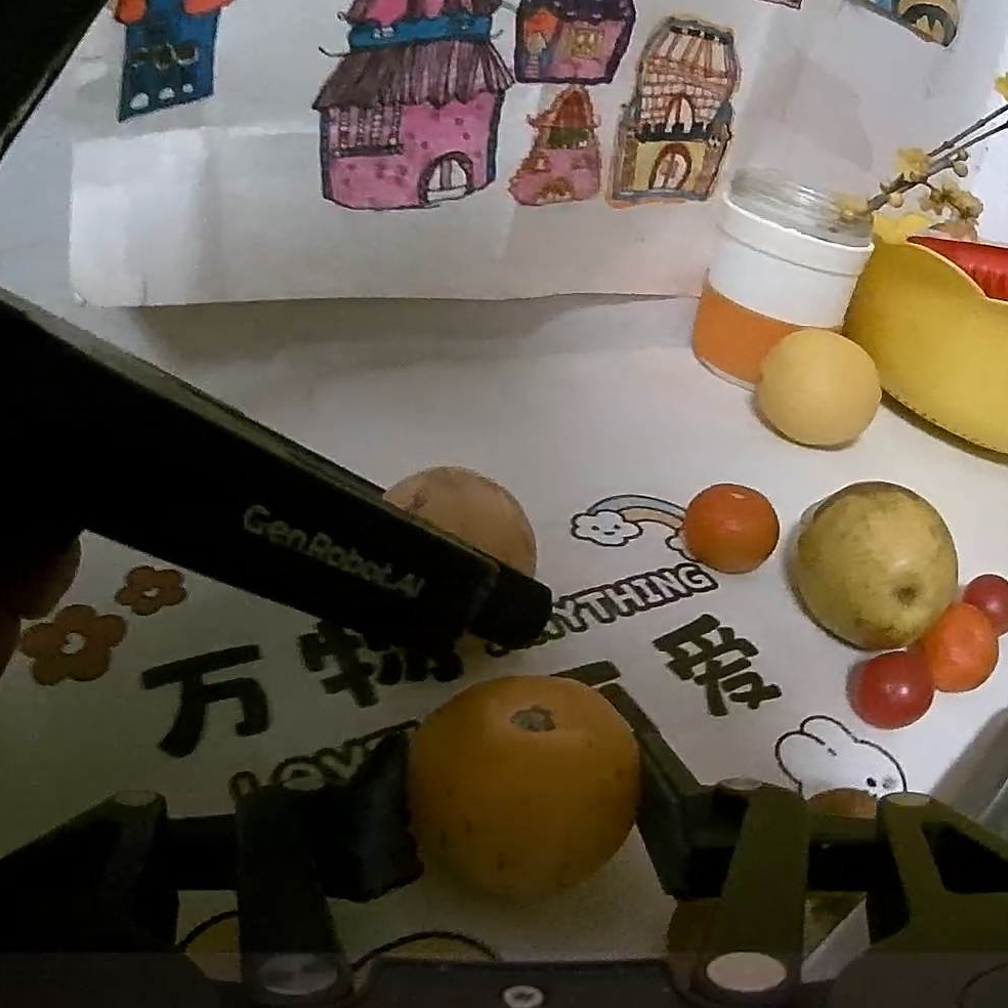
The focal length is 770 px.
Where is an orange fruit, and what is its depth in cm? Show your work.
Pixel: (732, 531)
Opposite edges: (689, 507), (774, 549)
Size in the image = sqrt((774 - 689)^2 + (549 - 507)^2) = 95 px
Physical size ≈ 3.3 cm
Depth = focal length * physical size / size in the image = 770 * 3.3 / 95 = 26.7 cm
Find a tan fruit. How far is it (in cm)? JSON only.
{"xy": [875, 558], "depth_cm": 21.0}
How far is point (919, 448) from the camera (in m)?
0.377
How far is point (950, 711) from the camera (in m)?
0.222
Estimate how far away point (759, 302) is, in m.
0.357
